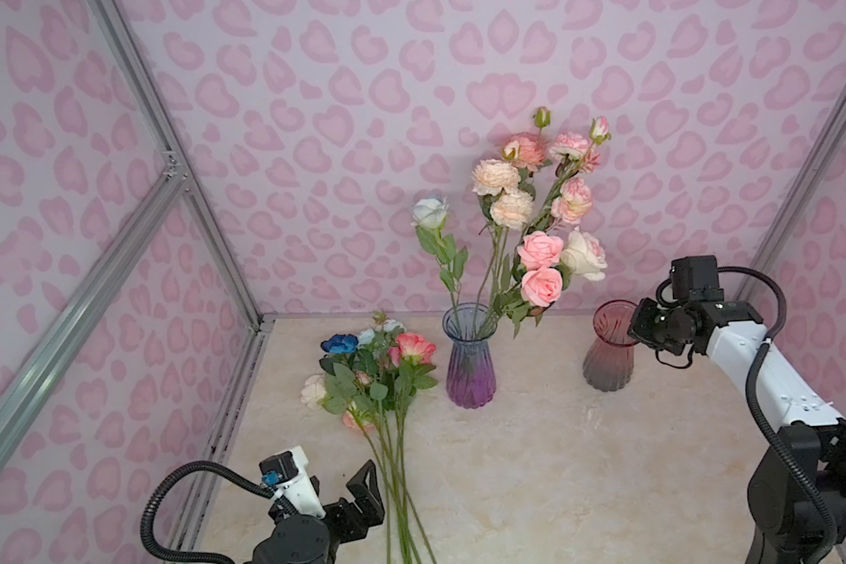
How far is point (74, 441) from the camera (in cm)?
73.7
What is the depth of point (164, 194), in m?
0.88
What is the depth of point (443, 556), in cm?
86.5
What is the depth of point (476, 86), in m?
0.88
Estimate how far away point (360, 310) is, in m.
1.25
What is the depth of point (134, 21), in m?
0.79
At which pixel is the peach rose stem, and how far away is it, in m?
(498, 186), 0.786 m
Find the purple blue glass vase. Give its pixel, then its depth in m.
(471, 325), 0.961 m
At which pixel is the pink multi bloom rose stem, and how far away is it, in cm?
(570, 199), 76.7 cm
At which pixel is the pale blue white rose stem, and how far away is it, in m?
(429, 216), 0.849 m
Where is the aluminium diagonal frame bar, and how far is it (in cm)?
(86, 296), 71.6 cm
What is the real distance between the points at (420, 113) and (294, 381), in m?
0.62
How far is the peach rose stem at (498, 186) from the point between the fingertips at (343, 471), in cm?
48.5
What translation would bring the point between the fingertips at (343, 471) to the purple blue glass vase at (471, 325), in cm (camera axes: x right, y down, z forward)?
18.1, -22.0, 25.0
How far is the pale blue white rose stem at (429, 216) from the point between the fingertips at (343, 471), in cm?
43.5
